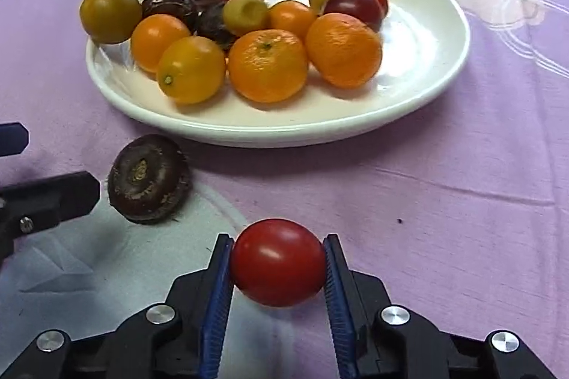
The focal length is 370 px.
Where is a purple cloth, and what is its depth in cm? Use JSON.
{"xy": [562, 199], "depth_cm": 15.5}
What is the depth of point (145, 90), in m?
0.21
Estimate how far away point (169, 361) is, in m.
0.07
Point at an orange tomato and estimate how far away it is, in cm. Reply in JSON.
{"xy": [158, 31], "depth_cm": 20.3}
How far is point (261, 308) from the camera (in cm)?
13.6
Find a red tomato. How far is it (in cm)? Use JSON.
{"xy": [278, 267], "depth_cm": 10.3}
